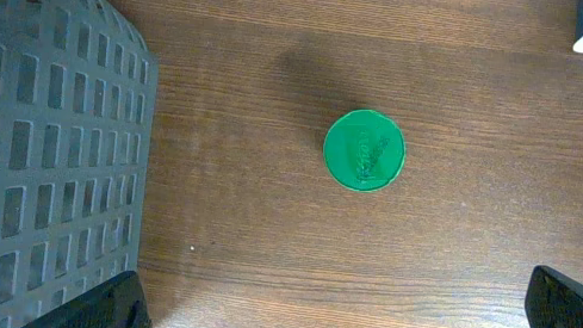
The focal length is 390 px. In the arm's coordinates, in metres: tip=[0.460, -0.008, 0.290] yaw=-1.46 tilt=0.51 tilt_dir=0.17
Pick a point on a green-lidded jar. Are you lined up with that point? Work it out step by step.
Green-lidded jar: at (365, 147)
Spot straight below the gripper: (346, 201)
Error right in the picture ≈ 0.016 m
Error up in the picture ≈ 0.050 m
Picture right, in the arm's axes = (cos(yaw), sin(yaw)) = (cos(-1.46), sin(-1.46)) = (0.111, -0.994)
Picture up, in the arm's axes = (-sin(yaw), cos(yaw)) = (0.994, 0.111)
Move = error right × picture right + error up × picture up = 0.016 × (0.111, -0.994) + 0.050 × (0.994, 0.111) = (0.051, -0.010) m
Goal = tip + move = (0.460, -0.008) + (0.051, -0.010) = (0.511, -0.018) m
Distance to move = √(0.051² + (-0.010)²) = 0.052 m
Lined up (within 0.02 m)? 0.052 ≥ 0.02, so no
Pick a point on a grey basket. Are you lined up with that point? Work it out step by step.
Grey basket: at (57, 65)
Spot straight below the gripper: (346, 201)
Error right in the picture ≈ -0.181 m
Error up in the picture ≈ 0.094 m
Picture right, in the arm's axes = (cos(yaw), sin(yaw)) = (cos(-1.46), sin(-1.46)) = (0.111, -0.994)
Picture up, in the arm's axes = (-sin(yaw), cos(yaw)) = (0.994, 0.111)
Move = error right × picture right + error up × picture up = -0.181 × (0.111, -0.994) + 0.094 × (0.994, 0.111) = (0.073, 0.190) m
Goal = tip + move = (0.460, -0.008) + (0.073, 0.190) = (0.533, 0.182) m
Distance to move = √(0.073² + 0.190²) = 0.204 m
Lined up (within 0.02 m)? 0.204 ≥ 0.02, so no
